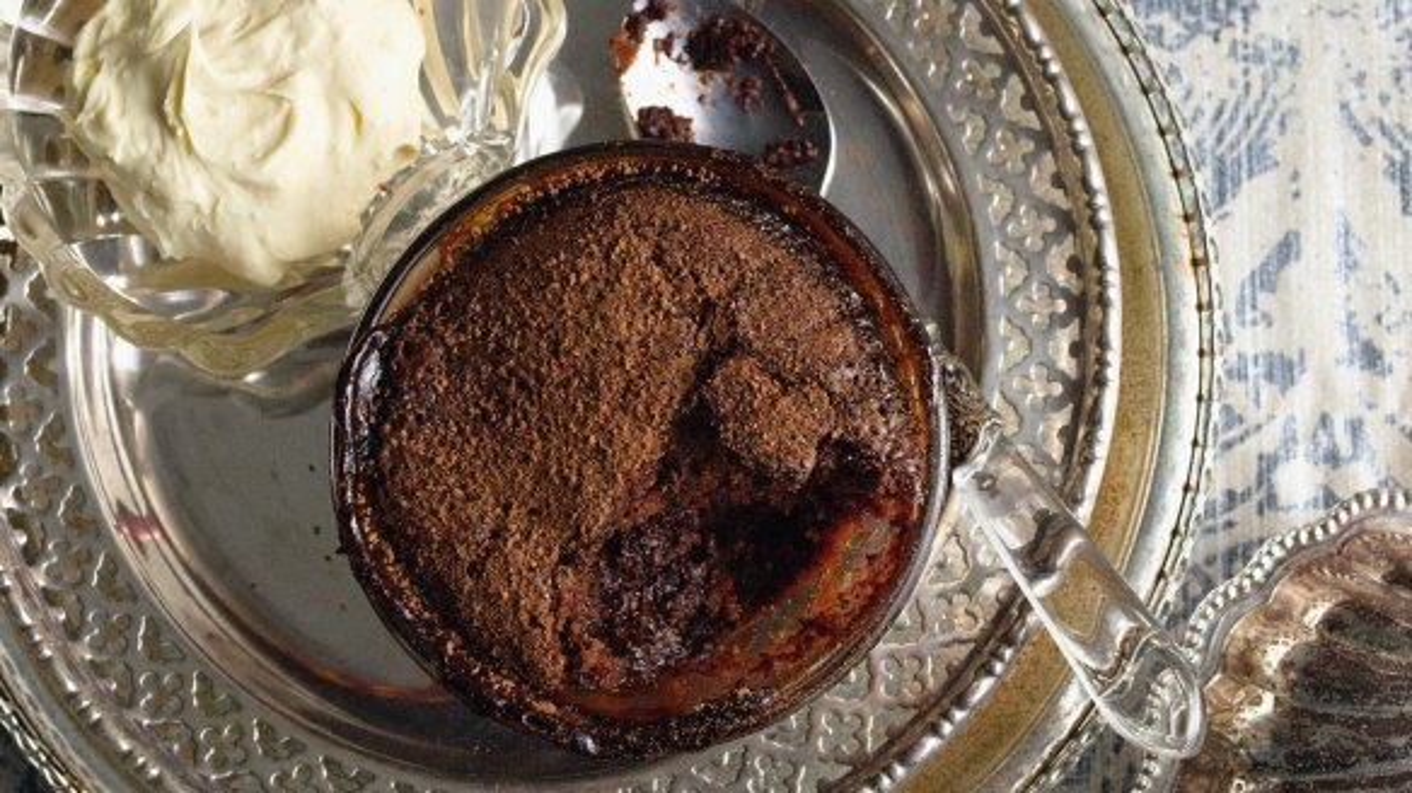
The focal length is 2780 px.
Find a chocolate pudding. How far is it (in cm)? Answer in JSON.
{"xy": [639, 441], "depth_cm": 47.8}
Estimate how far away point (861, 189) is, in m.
0.576
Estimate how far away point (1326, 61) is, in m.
0.610
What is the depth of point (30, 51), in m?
0.533
